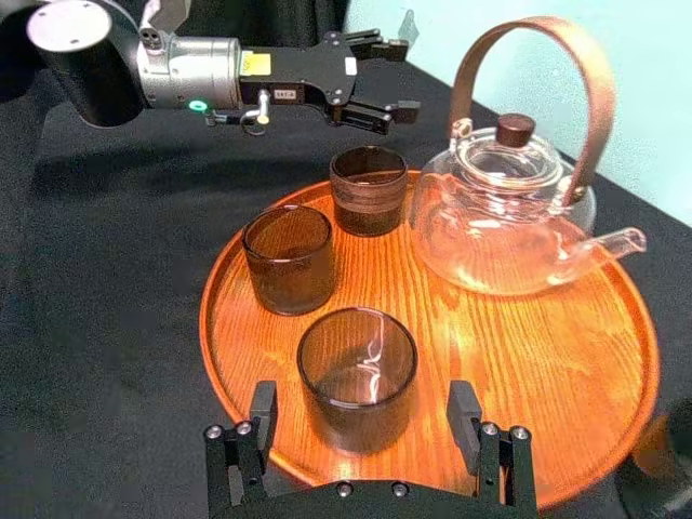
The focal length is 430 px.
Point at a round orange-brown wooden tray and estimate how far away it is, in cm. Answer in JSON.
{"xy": [560, 361], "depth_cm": 29.2}
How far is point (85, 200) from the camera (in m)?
0.47
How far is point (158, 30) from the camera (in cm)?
31.5
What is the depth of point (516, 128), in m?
0.30
